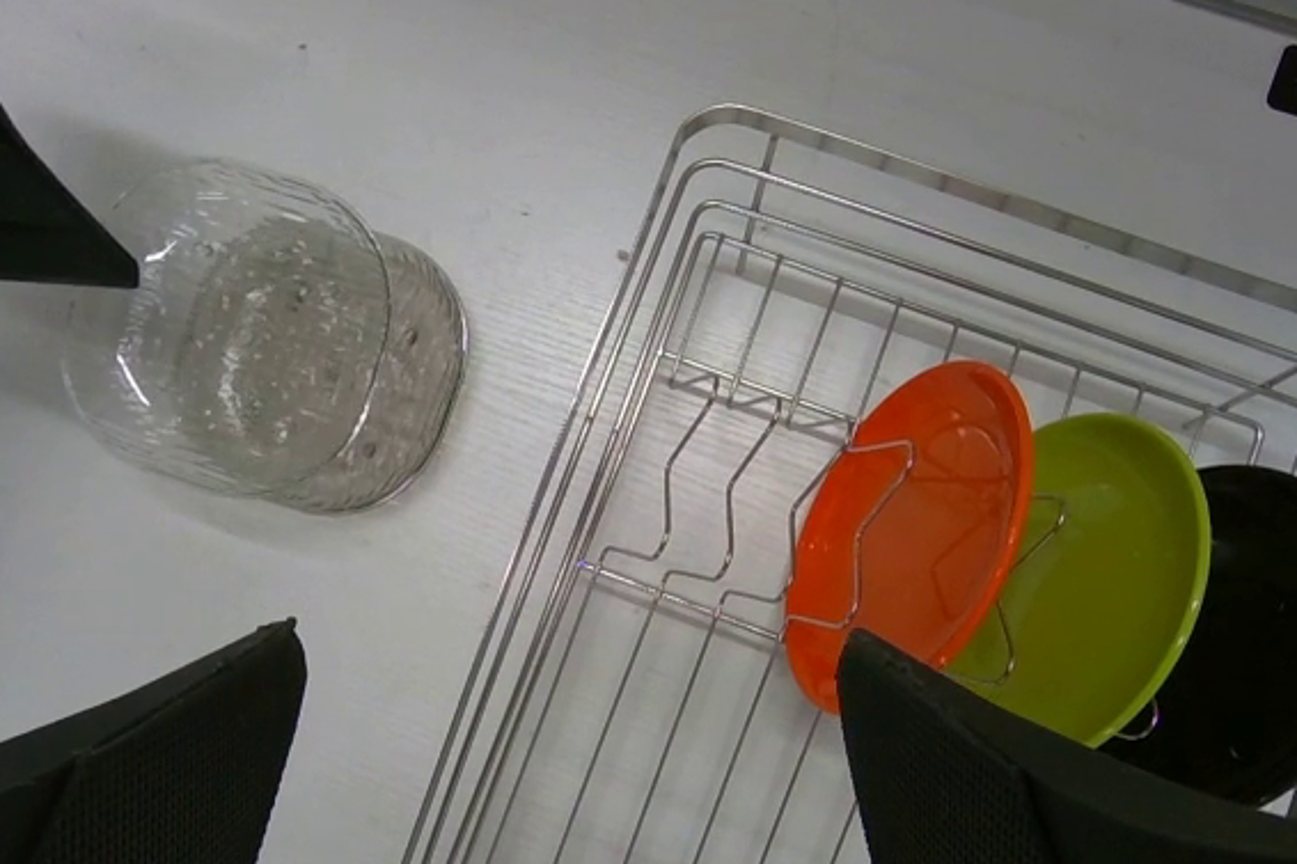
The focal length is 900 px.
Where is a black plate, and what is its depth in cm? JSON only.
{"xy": [1250, 700], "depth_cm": 31.6}
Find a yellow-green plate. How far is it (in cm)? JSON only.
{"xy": [1101, 601], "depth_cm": 33.0}
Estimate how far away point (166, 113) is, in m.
0.48
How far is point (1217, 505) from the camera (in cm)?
35.3
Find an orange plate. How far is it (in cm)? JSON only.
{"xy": [933, 555], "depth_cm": 33.0}
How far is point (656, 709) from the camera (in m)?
0.44
